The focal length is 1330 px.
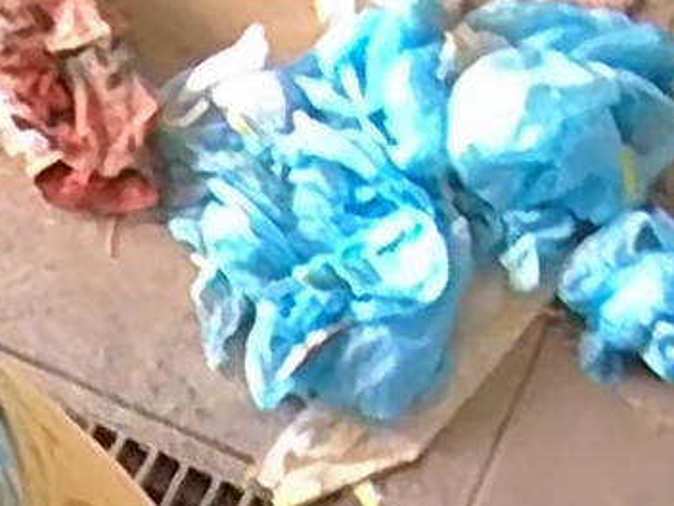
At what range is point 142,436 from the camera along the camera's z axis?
62.22 inches

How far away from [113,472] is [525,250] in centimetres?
78.1

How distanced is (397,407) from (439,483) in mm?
101

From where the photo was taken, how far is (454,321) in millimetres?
1619

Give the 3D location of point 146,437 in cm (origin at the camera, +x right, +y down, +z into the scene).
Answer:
(-22.4, 21.7, 157.5)

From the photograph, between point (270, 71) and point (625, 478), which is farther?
point (270, 71)

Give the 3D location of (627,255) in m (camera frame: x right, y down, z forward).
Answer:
(0.345, 0.003, 1.570)

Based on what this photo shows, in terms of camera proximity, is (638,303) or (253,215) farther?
(253,215)

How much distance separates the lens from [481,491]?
1540mm

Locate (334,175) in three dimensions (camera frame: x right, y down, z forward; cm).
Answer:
(-0.3, -9.9, 168.7)

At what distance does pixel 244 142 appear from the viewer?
1743mm

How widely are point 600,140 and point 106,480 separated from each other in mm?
872

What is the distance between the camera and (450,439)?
1.566 meters

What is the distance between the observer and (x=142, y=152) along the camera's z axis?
5.643ft

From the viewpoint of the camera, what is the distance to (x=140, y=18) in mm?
1956

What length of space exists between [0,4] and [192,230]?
432 mm

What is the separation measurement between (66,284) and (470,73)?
0.570 metres

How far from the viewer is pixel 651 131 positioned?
66.56 inches

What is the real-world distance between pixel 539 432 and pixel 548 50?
0.476 m

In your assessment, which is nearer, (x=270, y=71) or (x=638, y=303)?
(x=638, y=303)

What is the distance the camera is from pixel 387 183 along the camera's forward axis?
65.42 inches
